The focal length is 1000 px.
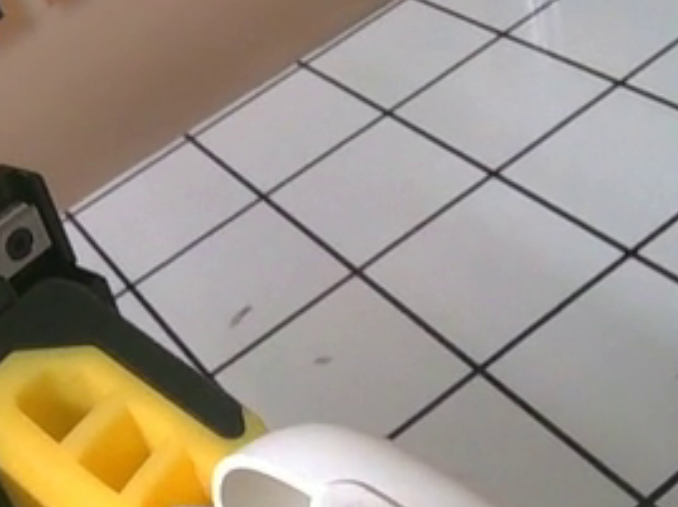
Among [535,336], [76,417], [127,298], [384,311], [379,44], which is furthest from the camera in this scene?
[379,44]

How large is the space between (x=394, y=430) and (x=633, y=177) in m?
0.196

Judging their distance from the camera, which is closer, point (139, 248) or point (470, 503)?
point (470, 503)

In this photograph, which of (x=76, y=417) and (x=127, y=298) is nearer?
(x=76, y=417)

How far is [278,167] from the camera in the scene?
0.643 meters

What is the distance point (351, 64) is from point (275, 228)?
165 mm

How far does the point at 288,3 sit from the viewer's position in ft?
2.594

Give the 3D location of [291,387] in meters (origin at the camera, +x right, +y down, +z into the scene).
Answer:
(-0.025, 0.067, 0.507)

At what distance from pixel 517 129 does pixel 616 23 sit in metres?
0.112

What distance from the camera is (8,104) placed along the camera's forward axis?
68.7cm

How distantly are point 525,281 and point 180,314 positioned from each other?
0.192m

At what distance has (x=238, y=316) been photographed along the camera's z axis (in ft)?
1.818

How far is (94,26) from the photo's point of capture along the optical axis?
702 mm

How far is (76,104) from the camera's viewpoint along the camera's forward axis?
0.717 m

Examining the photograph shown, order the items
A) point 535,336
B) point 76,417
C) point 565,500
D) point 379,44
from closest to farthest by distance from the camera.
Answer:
point 76,417 < point 565,500 < point 535,336 < point 379,44

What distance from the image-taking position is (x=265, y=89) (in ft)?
2.331

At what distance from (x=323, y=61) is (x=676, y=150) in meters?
0.262

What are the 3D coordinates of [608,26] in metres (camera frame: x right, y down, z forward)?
(0.171, -0.146, 0.658)

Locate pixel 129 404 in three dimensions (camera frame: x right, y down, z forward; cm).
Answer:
(-2.8, 2.0, 13.2)

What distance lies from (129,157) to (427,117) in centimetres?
22.3

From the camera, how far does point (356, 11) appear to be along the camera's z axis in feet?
2.499

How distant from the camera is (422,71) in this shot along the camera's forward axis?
0.676 meters
